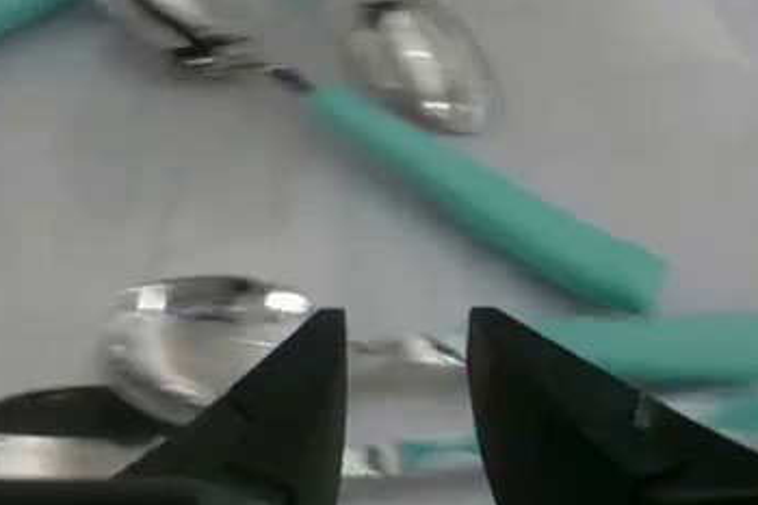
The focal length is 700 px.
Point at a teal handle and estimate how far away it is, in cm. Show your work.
Location: (724, 352)
Edge pixels: (708, 315), (710, 385)
Span in the image = √((710 − 708)² + (385 − 315)²) = 70 px
Actual span ≈ 1.8 cm
Depth = focal length × actual span ÷ span in the image = 700 × 1.8 ÷ 70 = 18.0 cm
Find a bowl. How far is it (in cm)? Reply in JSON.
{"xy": [208, 337], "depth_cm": 14.2}
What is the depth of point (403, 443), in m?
0.147
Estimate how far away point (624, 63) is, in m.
0.262
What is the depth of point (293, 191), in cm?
19.7
